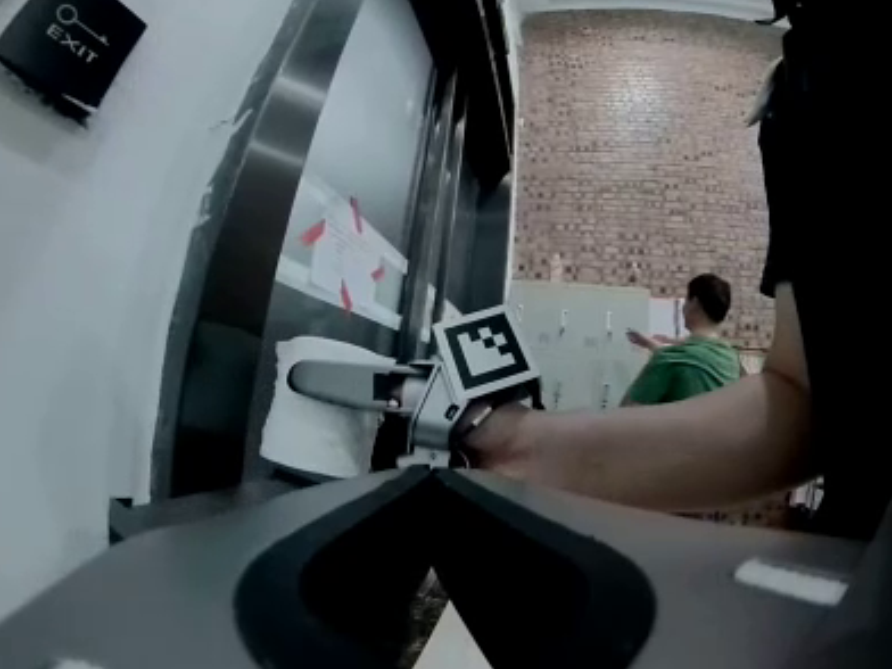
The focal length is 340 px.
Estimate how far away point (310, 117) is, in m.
0.326
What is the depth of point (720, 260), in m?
2.144
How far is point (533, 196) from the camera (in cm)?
262.7
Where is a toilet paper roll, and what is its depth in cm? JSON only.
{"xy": [310, 438], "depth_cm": 24.1}
